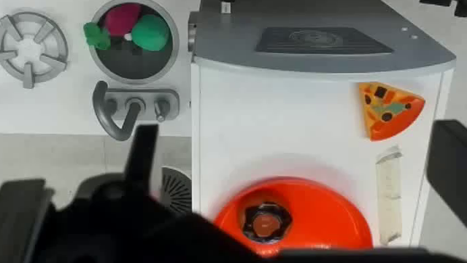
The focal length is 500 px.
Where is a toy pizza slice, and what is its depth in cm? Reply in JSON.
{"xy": [392, 105], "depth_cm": 48.7}
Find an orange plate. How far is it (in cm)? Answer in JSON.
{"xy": [329, 225], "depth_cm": 54.9}
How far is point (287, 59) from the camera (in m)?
0.487
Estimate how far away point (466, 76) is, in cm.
135.1
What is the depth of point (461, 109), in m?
1.393
